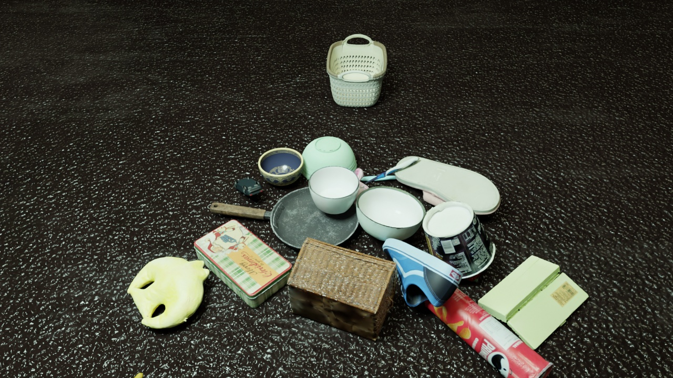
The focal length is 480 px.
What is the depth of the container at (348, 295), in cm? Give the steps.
Edge pixels: (291, 269), (392, 302)
Real span ≈ 20.2 cm
Span in pixels = √((392 − 291)² + (302 − 269)²) = 106 px
Depth = focal length × real span ÷ span in pixels = 480 × 20.2 ÷ 106 = 91.5 cm
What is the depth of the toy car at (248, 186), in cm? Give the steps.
Edge pixels: (235, 186), (261, 187)
Real span ≈ 6.5 cm
Span in pixels = √((261 − 235)² + (187 − 186)²) = 26 px
Depth = focal length × real span ÷ span in pixels = 480 × 6.5 ÷ 26 = 120.0 cm
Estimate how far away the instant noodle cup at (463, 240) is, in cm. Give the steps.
Edge pixels: (436, 205), (477, 275)
Real span ≈ 16.5 cm
Span in pixels = √((477 − 436)² + (275 − 205)²) = 81 px
Depth = focal length × real span ÷ span in pixels = 480 × 16.5 ÷ 81 = 97.8 cm
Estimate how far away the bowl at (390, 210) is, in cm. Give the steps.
Edge pixels: (356, 213), (425, 213)
Real span ≈ 15.5 cm
Span in pixels = 425 − 356 = 69 px
Depth = focal length × real span ÷ span in pixels = 480 × 15.5 ÷ 69 = 107.8 cm
